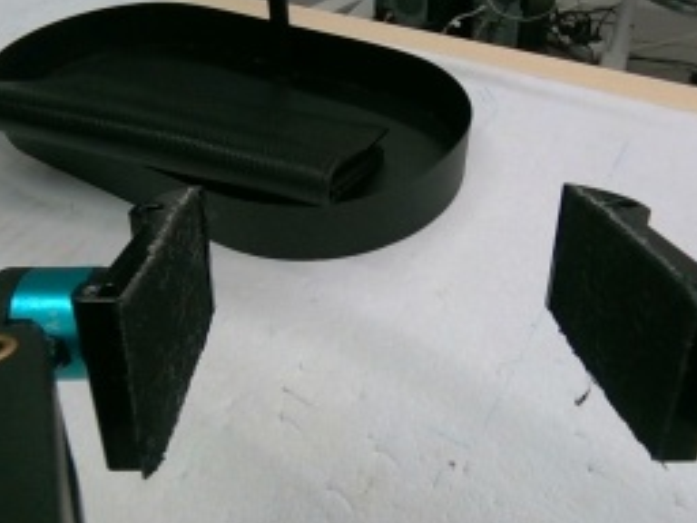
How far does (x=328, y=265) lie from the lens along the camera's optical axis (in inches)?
9.70

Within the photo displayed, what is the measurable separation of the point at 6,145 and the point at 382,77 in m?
0.219

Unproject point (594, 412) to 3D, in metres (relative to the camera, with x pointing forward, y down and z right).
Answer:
(0.189, 0.048, 0.078)

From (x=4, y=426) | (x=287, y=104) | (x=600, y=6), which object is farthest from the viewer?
(x=600, y=6)

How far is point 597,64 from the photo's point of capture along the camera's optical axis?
5.524 feet

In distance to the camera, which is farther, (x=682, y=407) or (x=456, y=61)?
(x=456, y=61)

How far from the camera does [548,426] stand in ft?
0.612

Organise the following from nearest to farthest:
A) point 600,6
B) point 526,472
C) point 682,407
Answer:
point 682,407 → point 526,472 → point 600,6

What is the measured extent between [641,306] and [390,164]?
21.8 cm

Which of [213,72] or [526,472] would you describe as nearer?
[526,472]

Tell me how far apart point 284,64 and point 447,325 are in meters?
0.220

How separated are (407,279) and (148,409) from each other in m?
0.163

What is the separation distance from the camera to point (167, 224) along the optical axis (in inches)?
3.75

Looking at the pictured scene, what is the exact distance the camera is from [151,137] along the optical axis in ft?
0.782

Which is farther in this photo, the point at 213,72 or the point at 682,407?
the point at 213,72

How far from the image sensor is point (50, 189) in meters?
0.297

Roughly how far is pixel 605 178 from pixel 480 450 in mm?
163

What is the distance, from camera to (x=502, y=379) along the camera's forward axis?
0.200m

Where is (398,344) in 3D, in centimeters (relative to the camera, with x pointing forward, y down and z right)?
(21.3, 3.0, 1.8)

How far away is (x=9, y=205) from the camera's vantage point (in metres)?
0.288

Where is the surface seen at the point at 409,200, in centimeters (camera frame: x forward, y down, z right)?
(24.3, -2.5, 2.5)

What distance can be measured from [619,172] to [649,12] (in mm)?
2002

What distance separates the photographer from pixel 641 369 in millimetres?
89
